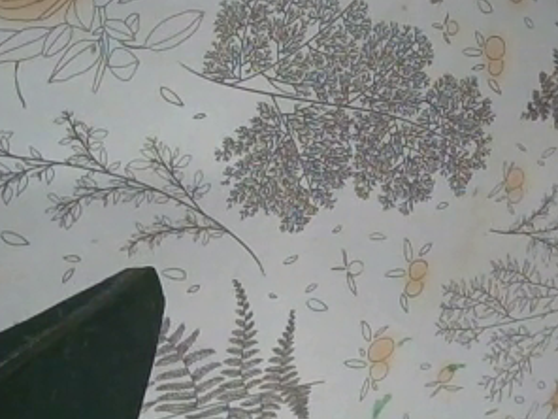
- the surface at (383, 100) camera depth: 273 mm
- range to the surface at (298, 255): 275 mm
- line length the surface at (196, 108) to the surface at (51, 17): 50 mm
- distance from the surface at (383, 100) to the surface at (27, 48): 123 mm
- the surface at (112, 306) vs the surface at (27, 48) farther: The surface at (27, 48)
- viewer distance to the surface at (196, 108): 242 mm
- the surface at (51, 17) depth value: 216 mm
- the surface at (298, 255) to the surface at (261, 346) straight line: 37 mm
